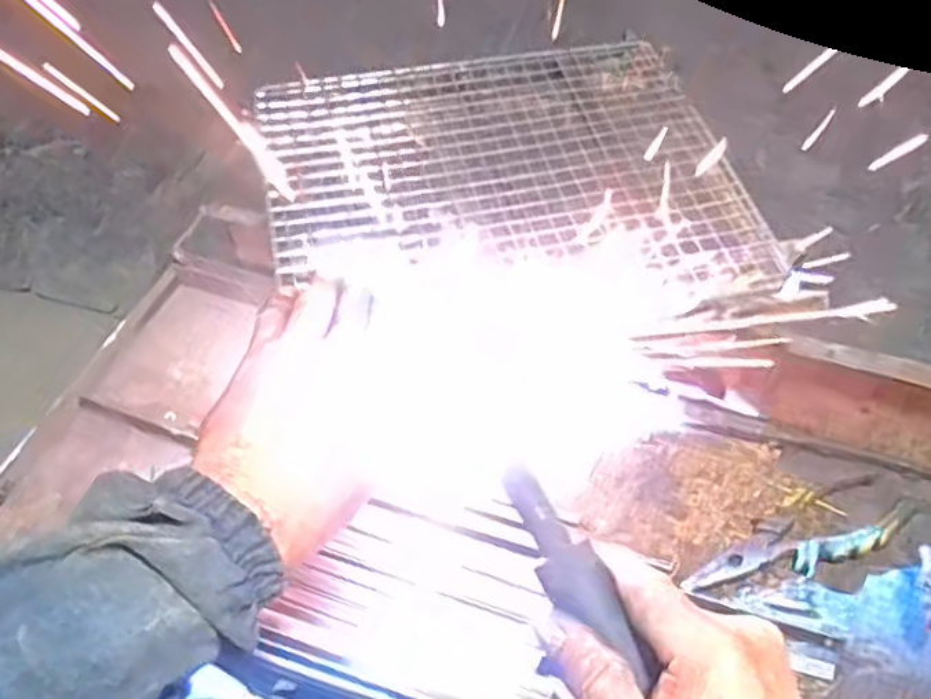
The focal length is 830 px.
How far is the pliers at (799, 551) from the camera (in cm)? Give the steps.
Edge pixels: (680, 586), (917, 504)
True span across the line of sight ≈ 15.1 cm
Span in the image = √((917 - 680)² + (586 - 504)²) = 251 px
Distance = focal length × true span / span in the image = 830 × 15.1 / 251 = 49.9 cm
